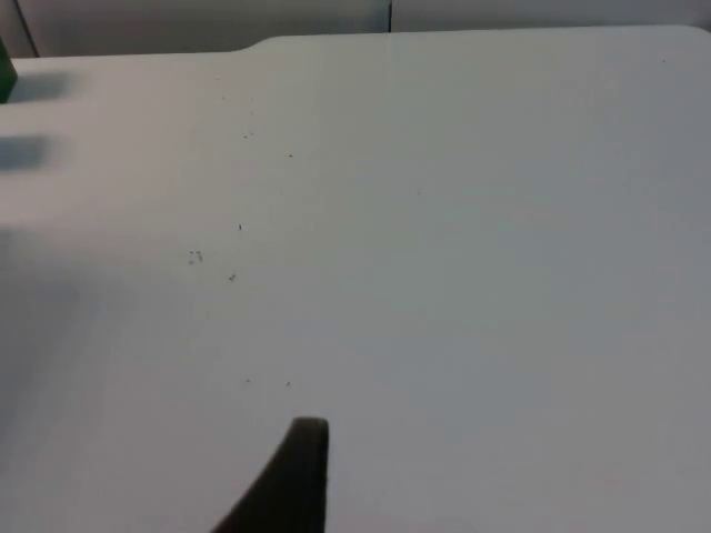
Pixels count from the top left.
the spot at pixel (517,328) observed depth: 0.476 m
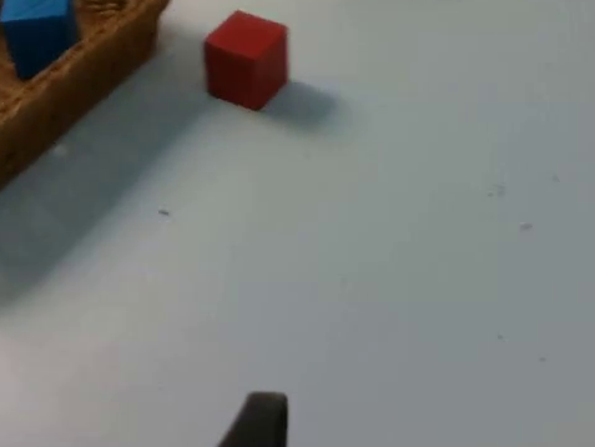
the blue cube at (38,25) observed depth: 0.596 m
